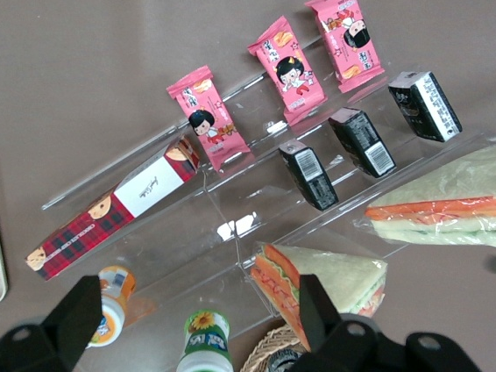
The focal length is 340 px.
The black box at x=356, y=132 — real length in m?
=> about 0.084 metres
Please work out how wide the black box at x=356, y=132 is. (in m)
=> about 0.036 metres
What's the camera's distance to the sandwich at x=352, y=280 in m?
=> about 0.321 metres
